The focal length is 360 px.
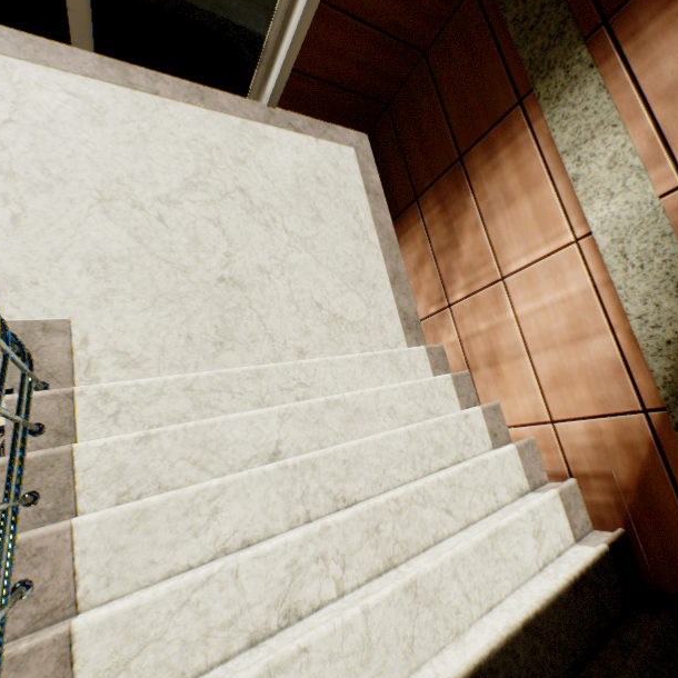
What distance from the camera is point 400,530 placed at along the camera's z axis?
65.2 inches

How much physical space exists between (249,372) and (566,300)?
1.94 meters

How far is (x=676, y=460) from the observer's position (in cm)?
174

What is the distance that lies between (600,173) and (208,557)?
2.66 m

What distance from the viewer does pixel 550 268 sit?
218 centimetres

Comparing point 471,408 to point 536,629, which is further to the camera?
point 471,408

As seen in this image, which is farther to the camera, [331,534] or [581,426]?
[581,426]

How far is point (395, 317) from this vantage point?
3025mm

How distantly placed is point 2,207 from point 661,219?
3324 mm

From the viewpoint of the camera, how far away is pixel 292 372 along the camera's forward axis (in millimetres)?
2211

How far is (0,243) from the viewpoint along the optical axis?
184cm

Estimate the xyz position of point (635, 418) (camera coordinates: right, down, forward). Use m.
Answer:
(1.59, 0.43, 1.87)

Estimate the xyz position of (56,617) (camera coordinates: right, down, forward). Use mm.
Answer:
(-913, 900, 1157)

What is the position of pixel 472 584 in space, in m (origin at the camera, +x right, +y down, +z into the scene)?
(0.59, 1.09, 1.55)

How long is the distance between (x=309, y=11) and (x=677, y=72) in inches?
85.2

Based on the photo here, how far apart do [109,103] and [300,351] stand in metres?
2.03

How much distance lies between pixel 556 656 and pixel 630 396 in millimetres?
1285

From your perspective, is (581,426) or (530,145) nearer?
(581,426)

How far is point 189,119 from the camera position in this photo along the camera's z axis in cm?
262

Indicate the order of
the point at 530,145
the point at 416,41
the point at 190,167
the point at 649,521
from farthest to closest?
the point at 416,41, the point at 190,167, the point at 530,145, the point at 649,521

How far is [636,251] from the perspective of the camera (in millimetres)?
1796

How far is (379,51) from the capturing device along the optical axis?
2810 millimetres

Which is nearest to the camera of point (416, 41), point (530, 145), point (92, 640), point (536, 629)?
point (92, 640)
